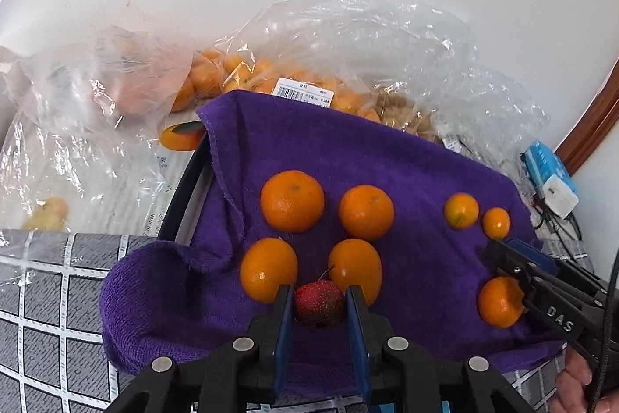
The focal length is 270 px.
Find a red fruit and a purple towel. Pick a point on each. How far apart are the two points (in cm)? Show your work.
Red fruit: pixel (319, 302), depth ≈ 10.8 cm
Purple towel: pixel (411, 165), depth ≈ 24.7 cm
Gap across the image ≈ 12.6 cm
Depth gap = 24.7 - 10.8 = 13.9 cm
Straight-line distance = √(gap across the image² + depth gap²) = √(12.6² + 13.9²) = 18.8 cm
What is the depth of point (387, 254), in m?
0.189
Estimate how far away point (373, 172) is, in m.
0.236
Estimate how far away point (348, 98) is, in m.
0.249
